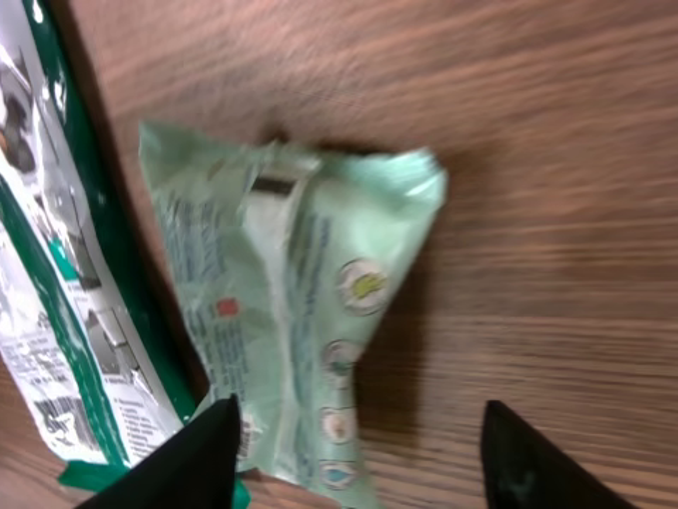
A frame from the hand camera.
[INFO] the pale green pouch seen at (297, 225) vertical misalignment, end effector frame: up: 3.4 cm
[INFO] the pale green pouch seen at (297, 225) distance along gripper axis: 2.4 cm
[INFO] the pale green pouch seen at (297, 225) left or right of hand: left
